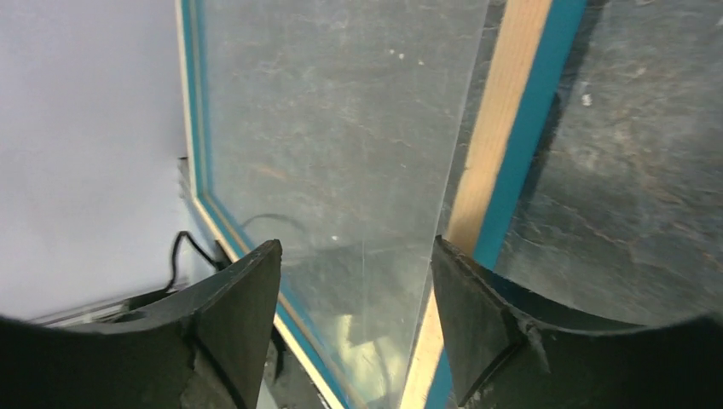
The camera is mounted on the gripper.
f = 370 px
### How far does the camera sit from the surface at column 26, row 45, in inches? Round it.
I'd say 18 in.

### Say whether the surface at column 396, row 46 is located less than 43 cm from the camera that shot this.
Yes.

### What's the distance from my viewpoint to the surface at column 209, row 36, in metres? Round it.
I'd estimate 0.40 m.

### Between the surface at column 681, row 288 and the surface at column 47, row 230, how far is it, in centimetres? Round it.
About 74 cm, straight-line.

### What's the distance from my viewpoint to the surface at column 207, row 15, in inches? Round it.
I'd estimate 15 in.

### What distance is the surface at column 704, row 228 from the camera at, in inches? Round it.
I'd say 4 in.

